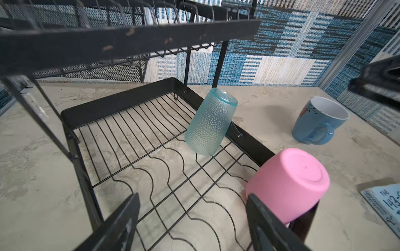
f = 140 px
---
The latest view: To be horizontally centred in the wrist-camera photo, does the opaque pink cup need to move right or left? left
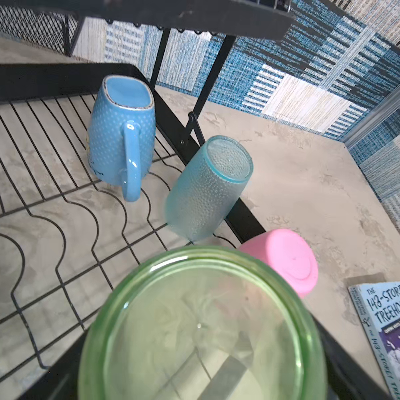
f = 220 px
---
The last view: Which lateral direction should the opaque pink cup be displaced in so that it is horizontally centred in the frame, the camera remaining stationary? left
